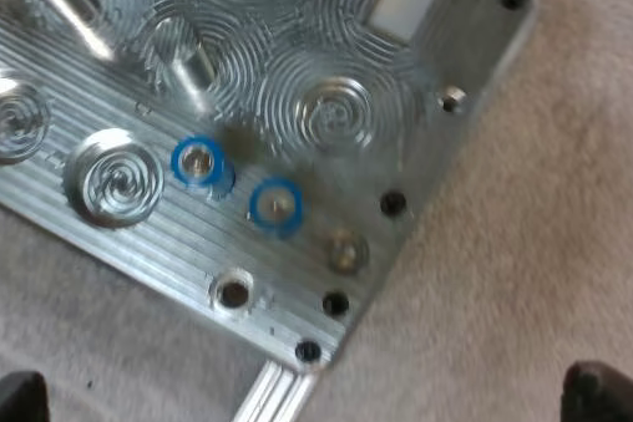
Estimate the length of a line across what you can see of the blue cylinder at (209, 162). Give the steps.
Physical size ~ 1.7 cm
Edges: (187, 185), (222, 150)
Size in pixels = sqrt((222 - 187)**2 + (185 - 150)**2) = 49 px
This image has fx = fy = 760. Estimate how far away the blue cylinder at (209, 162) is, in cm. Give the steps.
Distance = focal length * physical size / size in pixels = 760 * 1.7 / 49 = 26.4 cm
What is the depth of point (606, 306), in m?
0.35
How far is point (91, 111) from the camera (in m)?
0.31
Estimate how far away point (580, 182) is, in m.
0.36
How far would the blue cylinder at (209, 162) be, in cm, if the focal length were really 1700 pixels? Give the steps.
Distance = focal length * physical size / size in pixels = 1700 * 1.7 / 49 = 59.0 cm
